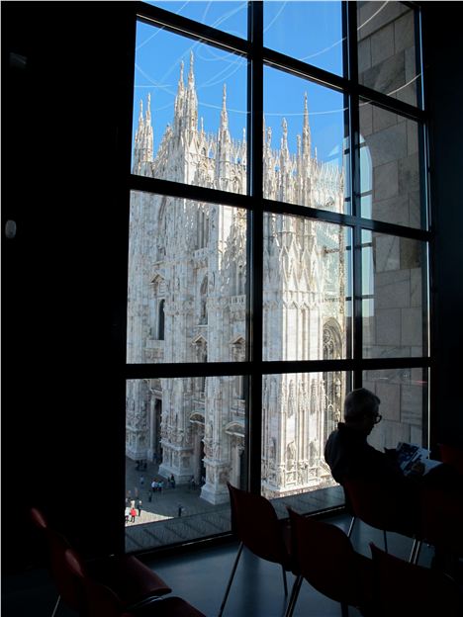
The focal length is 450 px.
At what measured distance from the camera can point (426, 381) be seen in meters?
4.70

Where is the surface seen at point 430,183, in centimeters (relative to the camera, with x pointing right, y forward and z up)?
(212, 475, 133)

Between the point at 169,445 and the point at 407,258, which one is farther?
the point at 407,258

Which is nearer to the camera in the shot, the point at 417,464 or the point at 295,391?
the point at 417,464

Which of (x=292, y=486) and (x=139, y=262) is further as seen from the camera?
(x=292, y=486)

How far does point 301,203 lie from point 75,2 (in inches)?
87.7

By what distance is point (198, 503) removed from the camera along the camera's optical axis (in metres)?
3.35

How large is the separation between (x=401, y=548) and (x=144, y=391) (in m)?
2.08

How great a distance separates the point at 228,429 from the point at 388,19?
4653 mm

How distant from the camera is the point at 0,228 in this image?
8.11 ft

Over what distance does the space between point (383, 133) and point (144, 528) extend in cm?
433

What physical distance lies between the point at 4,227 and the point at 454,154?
456cm

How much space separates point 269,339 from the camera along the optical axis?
3.70 meters

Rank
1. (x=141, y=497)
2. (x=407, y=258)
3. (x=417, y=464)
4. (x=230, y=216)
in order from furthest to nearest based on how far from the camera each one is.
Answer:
(x=407, y=258), (x=230, y=216), (x=141, y=497), (x=417, y=464)

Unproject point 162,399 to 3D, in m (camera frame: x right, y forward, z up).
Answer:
(-0.50, 3.22, -0.66)

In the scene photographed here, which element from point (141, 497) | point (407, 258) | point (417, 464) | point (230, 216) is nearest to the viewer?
point (417, 464)

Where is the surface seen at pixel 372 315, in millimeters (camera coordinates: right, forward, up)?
(1389, 4395, -73)

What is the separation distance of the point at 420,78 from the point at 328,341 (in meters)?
3.15

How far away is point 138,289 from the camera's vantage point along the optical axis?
10.4 feet

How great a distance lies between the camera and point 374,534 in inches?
131

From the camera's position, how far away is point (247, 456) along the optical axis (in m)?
3.46

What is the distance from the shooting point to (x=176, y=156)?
336 cm

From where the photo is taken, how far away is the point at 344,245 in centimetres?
429
